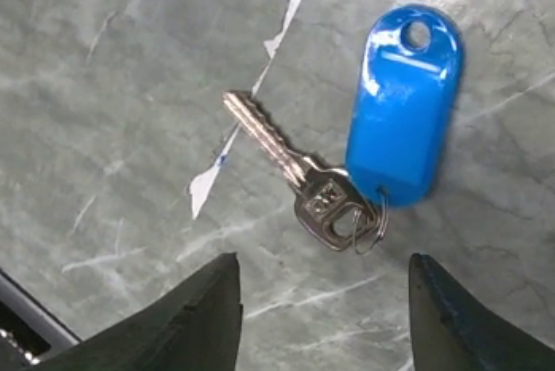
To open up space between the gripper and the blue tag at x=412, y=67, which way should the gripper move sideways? left
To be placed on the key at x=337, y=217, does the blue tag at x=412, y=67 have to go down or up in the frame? down
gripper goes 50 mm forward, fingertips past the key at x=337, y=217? Yes.
